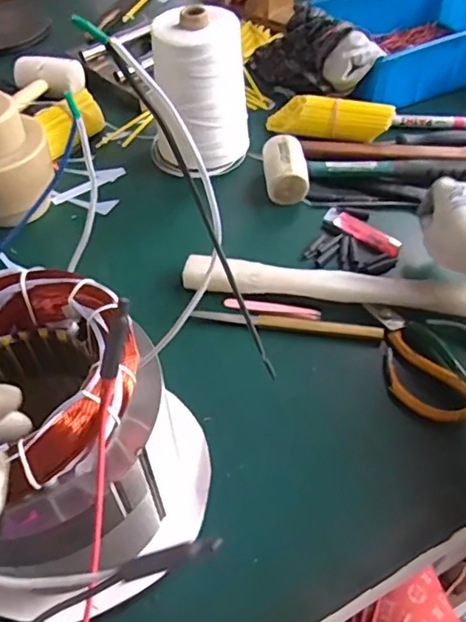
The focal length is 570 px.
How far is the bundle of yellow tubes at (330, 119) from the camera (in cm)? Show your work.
Edge pixels: (270, 115), (389, 128)
Real size ≈ 15.2 cm
Apparent size = √((389 - 270)² + (128 - 115)²) = 120 px
Distance = focal length · real size / apparent size = 570 · 15.2 / 120 = 72.2 cm
